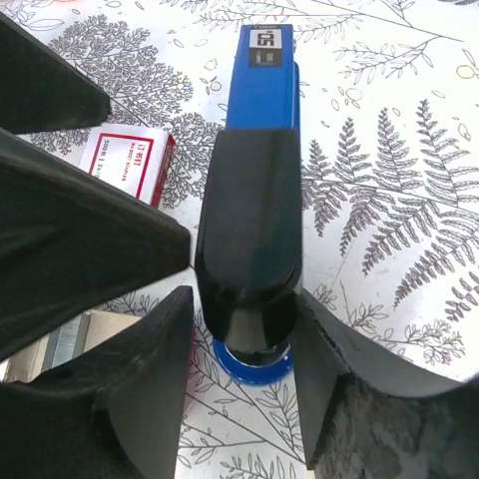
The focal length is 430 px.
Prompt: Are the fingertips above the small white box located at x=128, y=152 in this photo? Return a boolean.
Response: false

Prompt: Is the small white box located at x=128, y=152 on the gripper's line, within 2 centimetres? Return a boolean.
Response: false

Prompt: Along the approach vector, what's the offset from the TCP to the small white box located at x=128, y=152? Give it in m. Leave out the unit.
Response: 0.077

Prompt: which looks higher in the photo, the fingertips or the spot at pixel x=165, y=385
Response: the fingertips

